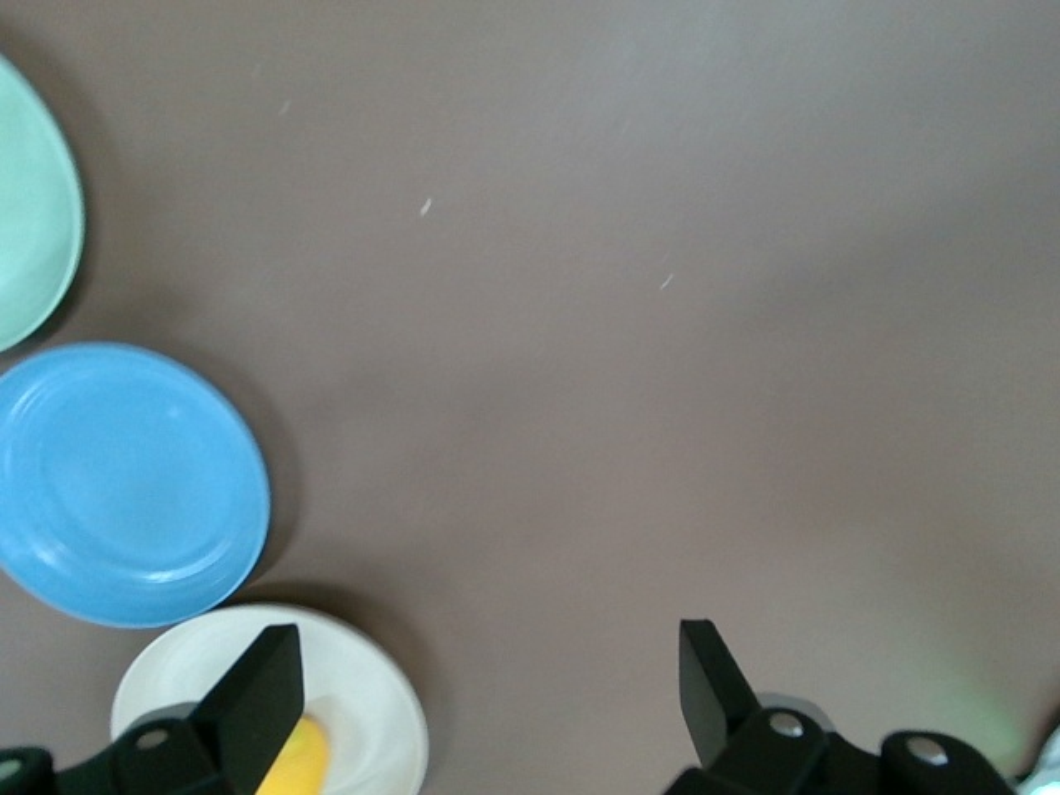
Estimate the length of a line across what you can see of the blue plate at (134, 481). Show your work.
Physical span ≈ 18.9 cm
Opposite edges: (134, 348), (134, 626)
Span in the image = 626 - 348 = 278 px
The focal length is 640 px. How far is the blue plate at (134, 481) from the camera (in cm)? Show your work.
Distance = focal length · physical span / span in the image = 640 · 18.9 / 278 = 43.5 cm
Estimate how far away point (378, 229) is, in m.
0.40
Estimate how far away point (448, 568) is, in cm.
45.6
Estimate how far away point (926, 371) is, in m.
0.42
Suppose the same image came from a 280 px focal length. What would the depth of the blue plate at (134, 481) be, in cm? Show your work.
Distance = focal length · physical span / span in the image = 280 · 18.9 / 278 = 19.0 cm
